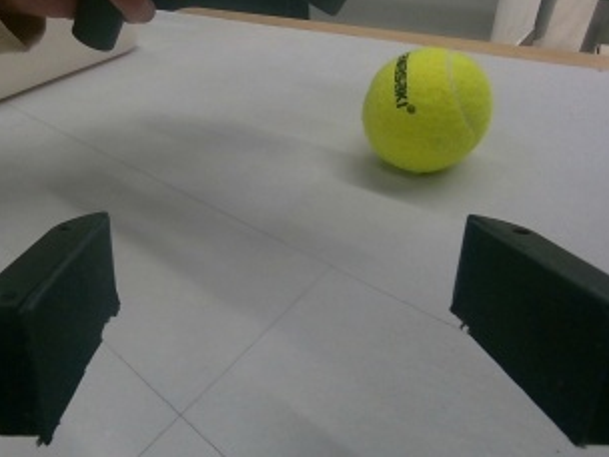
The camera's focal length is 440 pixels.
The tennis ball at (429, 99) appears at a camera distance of 21.2 cm.
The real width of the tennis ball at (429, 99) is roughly 6.3 cm.
